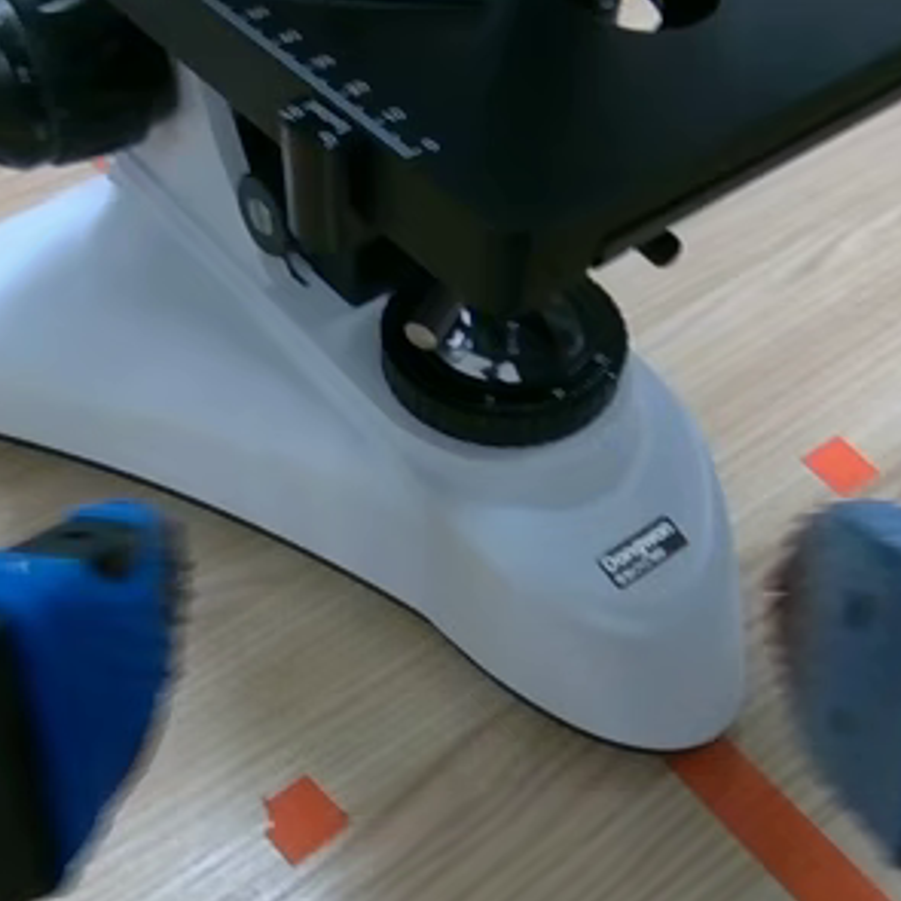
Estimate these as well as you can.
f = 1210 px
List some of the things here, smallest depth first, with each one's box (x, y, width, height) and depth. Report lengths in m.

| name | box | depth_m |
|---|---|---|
| orange tape | [266, 776, 82, 88] | 0.322 |
| orange tape | [803, 437, 77, 61] | 0.397 |

